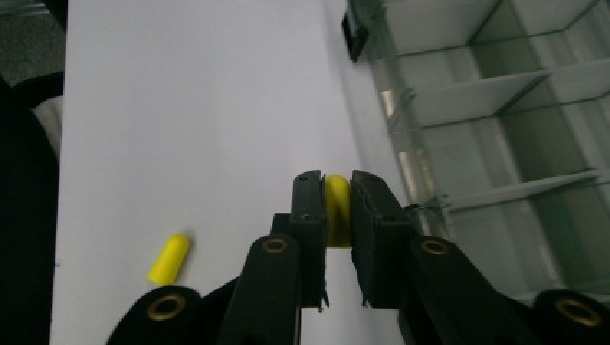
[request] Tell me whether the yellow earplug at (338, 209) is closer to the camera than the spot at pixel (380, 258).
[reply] No.
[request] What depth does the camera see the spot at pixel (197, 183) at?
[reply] 17 centimeters.
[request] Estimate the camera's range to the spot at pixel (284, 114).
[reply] 18 centimeters.
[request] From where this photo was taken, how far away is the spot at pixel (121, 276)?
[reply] 16 centimeters.
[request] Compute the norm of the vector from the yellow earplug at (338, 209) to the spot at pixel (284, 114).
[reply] 10 centimeters.
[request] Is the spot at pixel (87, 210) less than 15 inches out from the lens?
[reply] Yes.
